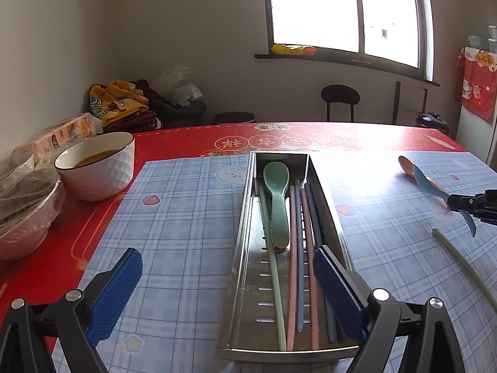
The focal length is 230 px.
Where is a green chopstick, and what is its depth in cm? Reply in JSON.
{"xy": [261, 188], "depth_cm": 31.1}
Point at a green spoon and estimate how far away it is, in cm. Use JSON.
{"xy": [275, 174], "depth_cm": 31.1}
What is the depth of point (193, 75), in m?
1.146
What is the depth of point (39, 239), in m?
0.220
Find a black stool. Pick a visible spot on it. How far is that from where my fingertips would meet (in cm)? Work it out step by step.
Where the fingertips would meet: pixel (225, 244), depth ≈ 13.1 cm
Black stool: pixel (228, 117), depth ≈ 116.4 cm
Forward = object depth − fingertip depth = 116.4 − 13.1 = 103.3 cm
Right of the fingertips ≈ 1.4 cm
Down from the fingertips ≈ -39.4 cm
Distance = √(forward² + right² + down²) = √(103.3² + 1.4² + (-39.4)²) = 110.6 cm
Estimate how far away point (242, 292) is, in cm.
18.2
